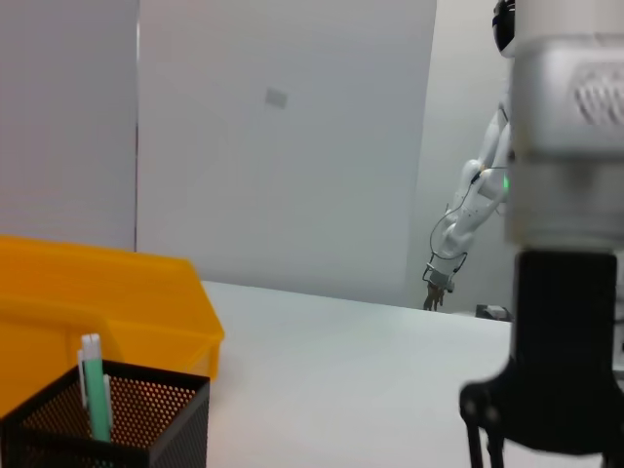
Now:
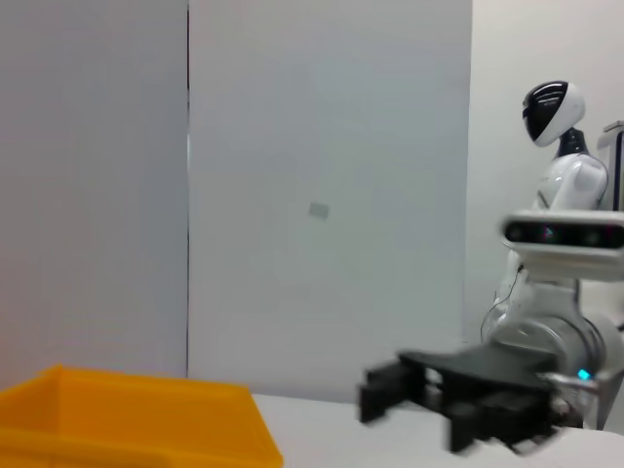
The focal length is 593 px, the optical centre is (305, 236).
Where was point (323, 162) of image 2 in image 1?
[282, 46]
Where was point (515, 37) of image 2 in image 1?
out of view
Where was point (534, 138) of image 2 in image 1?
[501, 49]
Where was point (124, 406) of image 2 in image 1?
[63, 276]
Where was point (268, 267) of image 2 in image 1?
[220, 155]
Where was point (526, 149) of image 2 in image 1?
[491, 60]
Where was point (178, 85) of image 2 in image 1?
out of view
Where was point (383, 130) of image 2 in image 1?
[347, 15]
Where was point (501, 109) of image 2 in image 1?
[471, 16]
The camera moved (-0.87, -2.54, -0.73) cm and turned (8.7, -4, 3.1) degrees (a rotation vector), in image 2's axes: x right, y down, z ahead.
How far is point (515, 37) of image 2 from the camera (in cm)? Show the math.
In image 1: out of view, so can't triangulate
Estimated depth ≈ 231.8 cm
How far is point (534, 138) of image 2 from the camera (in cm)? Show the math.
In image 1: (501, 49)
Lens distortion: small
With the camera's turn undone = (501, 49) rotated by (-8.7, 4, -3.1) degrees = (532, 130)
Disparity in y = 130 − 138 = -8 px, too small to triangulate
Estimated depth ≈ 197.2 cm
